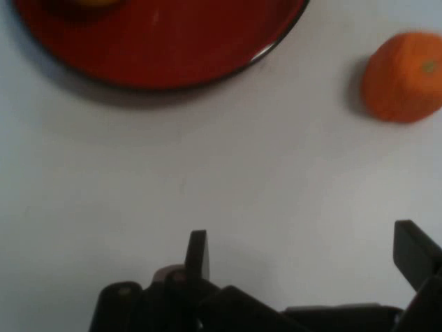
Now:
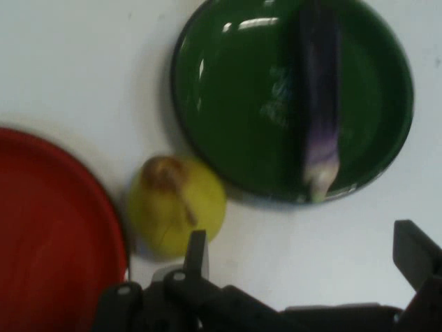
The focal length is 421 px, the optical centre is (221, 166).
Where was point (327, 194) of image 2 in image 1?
out of view
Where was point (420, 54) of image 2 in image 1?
out of view
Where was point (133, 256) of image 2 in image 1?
out of view
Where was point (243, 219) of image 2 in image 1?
out of view
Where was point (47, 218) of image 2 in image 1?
out of view
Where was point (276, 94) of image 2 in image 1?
out of view
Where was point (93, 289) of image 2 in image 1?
out of view
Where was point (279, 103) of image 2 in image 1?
out of view
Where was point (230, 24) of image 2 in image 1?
out of view
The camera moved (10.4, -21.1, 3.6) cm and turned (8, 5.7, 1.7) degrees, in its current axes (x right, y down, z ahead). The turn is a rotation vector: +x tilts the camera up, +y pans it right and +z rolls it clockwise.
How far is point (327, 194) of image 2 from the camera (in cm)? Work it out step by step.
Same point in image 1: out of view, so can't triangulate
Depth by eye ≈ 35.4 cm
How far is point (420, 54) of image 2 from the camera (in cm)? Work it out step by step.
Same point in image 1: out of view, so can't triangulate
Depth by eye ≈ 44.5 cm
